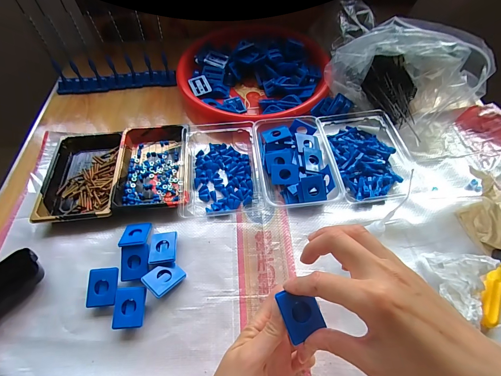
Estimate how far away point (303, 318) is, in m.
0.238
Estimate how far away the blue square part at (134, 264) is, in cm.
35.2
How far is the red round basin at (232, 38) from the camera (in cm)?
54.5
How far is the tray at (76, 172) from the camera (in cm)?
43.0
